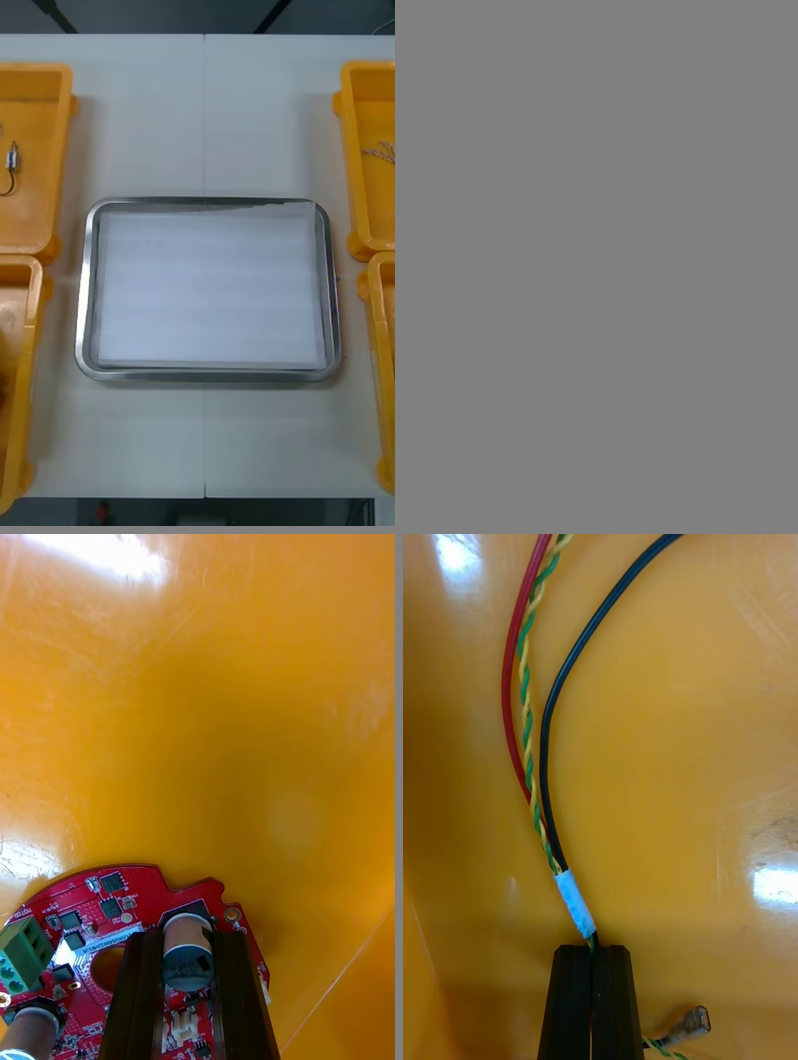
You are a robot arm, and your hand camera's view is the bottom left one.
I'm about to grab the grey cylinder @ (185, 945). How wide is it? 1.4 cm
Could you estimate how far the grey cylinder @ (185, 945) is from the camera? 9.0 cm
